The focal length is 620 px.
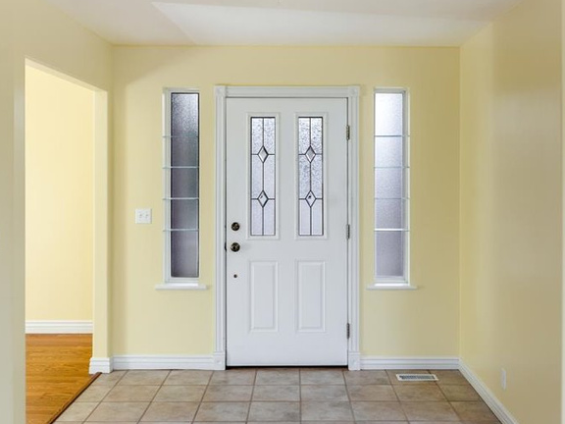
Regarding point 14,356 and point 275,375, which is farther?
point 275,375

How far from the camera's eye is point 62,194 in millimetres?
6083

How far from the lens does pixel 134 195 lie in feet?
15.9

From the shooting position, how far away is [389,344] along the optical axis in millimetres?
4792

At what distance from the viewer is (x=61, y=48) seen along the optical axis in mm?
3850

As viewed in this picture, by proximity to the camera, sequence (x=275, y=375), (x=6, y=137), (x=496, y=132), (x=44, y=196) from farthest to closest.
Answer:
1. (x=44, y=196)
2. (x=275, y=375)
3. (x=496, y=132)
4. (x=6, y=137)

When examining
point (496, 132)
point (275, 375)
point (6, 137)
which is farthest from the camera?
point (275, 375)

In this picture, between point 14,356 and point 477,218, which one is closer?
point 14,356

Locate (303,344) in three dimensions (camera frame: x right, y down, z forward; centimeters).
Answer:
(17, 104, 480)

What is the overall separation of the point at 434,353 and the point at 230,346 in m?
1.60

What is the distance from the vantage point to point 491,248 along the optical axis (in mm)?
3938

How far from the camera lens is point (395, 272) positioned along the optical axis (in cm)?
489

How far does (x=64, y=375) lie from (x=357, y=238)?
247 cm

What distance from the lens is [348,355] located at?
15.6ft

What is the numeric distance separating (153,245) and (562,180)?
309cm

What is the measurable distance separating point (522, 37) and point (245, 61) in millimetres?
2158

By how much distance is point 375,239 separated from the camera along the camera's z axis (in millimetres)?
4823

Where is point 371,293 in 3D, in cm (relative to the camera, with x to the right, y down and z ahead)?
(70, 64, 479)

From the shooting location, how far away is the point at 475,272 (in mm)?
4367

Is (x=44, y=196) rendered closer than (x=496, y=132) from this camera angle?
No

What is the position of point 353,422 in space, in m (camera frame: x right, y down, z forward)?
(0.43, 1.27, 3.66)

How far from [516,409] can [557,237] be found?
3.80 ft

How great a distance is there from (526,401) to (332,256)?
193 centimetres
